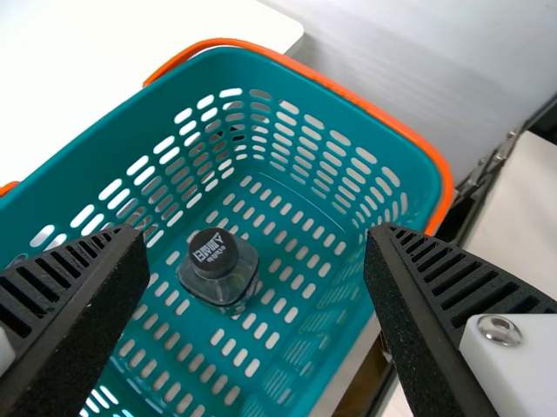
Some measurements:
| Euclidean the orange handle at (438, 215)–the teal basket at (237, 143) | 11 inches |
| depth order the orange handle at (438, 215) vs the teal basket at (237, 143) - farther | The teal basket |
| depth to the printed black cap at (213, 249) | 11 inches |
